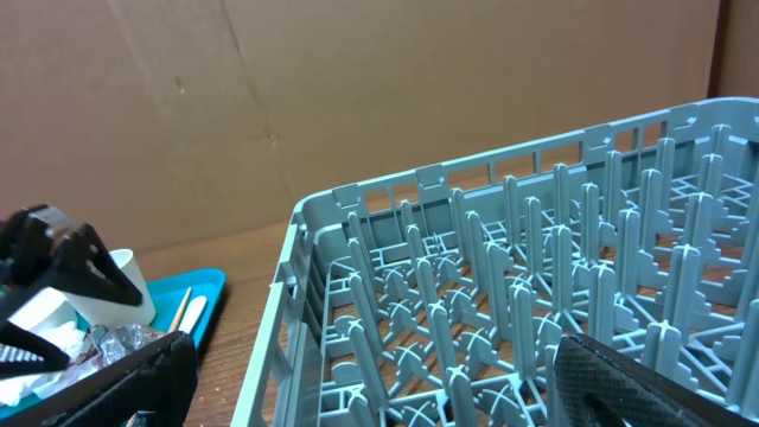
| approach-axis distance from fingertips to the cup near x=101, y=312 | 24.7 cm |
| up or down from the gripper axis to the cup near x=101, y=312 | down |
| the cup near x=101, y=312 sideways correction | left 29.1 cm |
